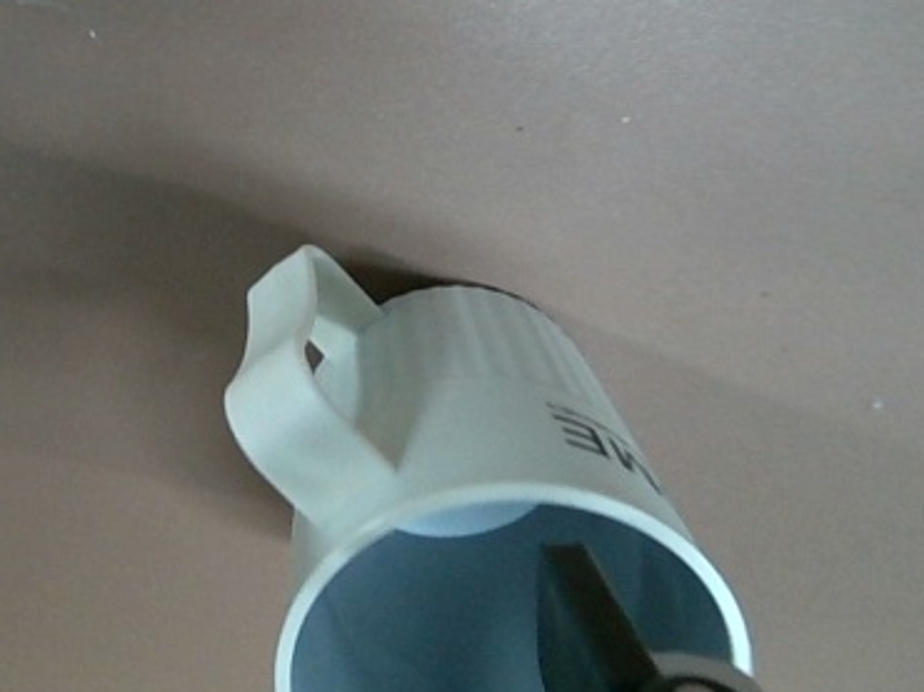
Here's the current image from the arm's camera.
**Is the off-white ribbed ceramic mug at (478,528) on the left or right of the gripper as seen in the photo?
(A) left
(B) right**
(B)

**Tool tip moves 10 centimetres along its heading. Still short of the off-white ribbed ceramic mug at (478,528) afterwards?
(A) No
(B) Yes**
(A)

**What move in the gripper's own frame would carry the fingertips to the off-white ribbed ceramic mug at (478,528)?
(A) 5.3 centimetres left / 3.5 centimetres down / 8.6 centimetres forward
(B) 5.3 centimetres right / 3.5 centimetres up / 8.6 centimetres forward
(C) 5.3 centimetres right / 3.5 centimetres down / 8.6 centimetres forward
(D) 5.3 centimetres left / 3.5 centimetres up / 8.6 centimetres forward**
(C)

